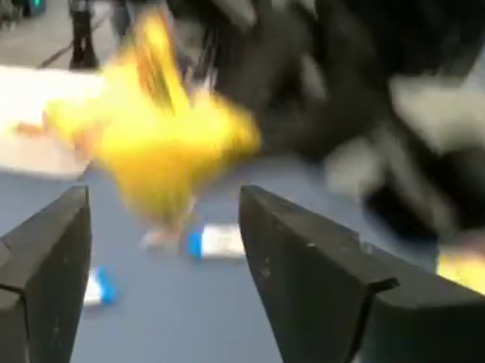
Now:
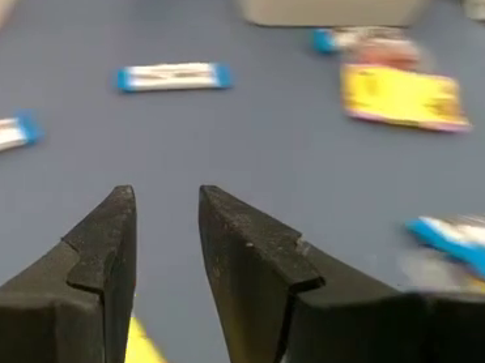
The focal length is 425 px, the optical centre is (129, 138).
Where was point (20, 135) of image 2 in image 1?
[100, 293]
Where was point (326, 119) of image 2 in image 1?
hidden
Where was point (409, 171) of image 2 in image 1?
out of view
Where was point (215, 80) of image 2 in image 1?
hidden
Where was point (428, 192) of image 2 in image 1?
out of view
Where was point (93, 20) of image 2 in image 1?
hidden
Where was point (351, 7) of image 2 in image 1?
hidden
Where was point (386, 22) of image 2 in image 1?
hidden
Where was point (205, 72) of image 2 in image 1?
hidden
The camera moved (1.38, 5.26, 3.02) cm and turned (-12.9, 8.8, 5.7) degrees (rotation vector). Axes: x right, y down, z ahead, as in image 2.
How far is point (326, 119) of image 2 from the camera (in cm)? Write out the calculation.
Same point in image 1: hidden, so can't triangulate
Estimated depth ≈ 33.0 cm
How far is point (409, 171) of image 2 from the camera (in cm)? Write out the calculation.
Same point in image 1: out of view, so can't triangulate
Estimated depth ≈ 28.7 cm
